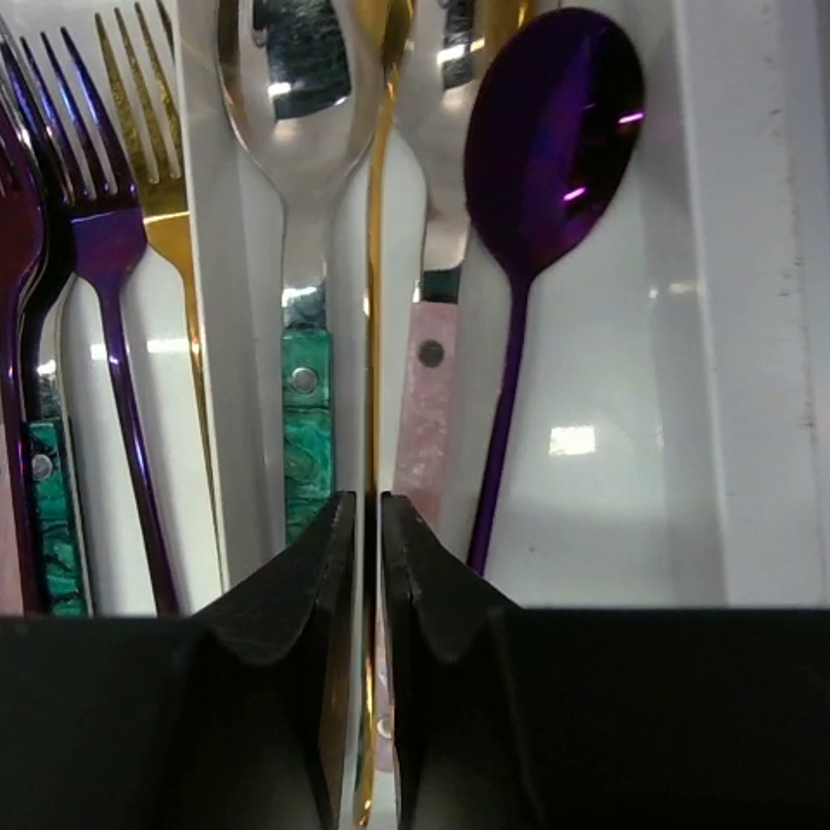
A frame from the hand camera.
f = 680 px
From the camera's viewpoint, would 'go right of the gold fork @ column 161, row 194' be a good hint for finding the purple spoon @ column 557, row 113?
yes

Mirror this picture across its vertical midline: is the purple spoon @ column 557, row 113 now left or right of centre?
left

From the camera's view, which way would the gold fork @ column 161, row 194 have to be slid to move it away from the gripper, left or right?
left

